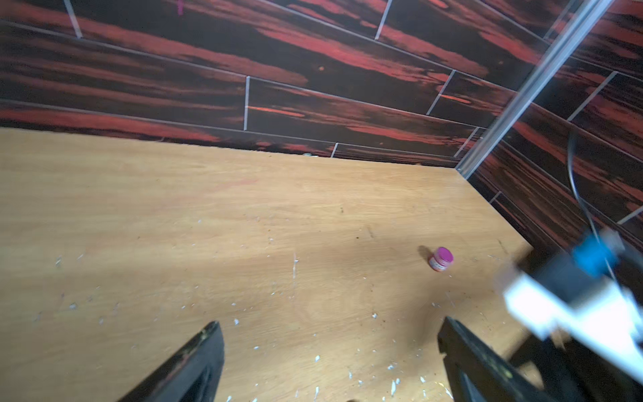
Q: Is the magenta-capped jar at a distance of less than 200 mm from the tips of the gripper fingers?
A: no
